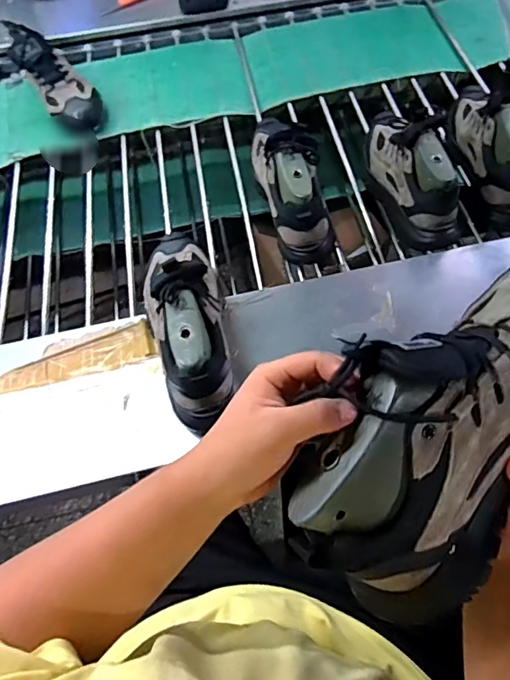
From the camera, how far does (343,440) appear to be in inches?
12.31

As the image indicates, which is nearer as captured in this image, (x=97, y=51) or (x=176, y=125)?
(x=176, y=125)

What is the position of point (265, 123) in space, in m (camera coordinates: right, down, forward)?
(0.022, -0.398, 0.899)

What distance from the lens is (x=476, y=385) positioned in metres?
0.304

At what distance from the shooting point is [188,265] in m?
0.600

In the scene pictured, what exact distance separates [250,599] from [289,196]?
53.3 centimetres

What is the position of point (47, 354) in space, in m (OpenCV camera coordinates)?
(-0.297, 0.019, 0.752)

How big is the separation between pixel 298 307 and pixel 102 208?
79.6cm

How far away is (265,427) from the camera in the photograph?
30.6 cm

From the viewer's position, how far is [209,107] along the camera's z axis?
106.8cm

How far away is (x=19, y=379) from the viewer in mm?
736

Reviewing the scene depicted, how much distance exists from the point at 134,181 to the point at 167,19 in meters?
0.399

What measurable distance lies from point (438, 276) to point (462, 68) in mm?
621

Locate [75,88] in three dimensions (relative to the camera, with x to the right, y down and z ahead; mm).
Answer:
(-351, -500, 1007)

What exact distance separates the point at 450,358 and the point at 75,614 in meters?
0.303

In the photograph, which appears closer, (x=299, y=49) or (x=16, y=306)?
(x=299, y=49)

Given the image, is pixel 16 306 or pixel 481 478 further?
pixel 16 306

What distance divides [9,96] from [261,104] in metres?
0.540

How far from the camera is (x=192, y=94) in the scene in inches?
42.61

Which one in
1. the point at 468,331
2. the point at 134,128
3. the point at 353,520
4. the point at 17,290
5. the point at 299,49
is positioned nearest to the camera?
the point at 353,520

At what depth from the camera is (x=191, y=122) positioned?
40.11 inches

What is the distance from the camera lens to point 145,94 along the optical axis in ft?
3.517

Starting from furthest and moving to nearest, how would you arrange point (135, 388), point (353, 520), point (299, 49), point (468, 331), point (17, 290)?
point (17, 290) > point (299, 49) > point (135, 388) > point (468, 331) > point (353, 520)
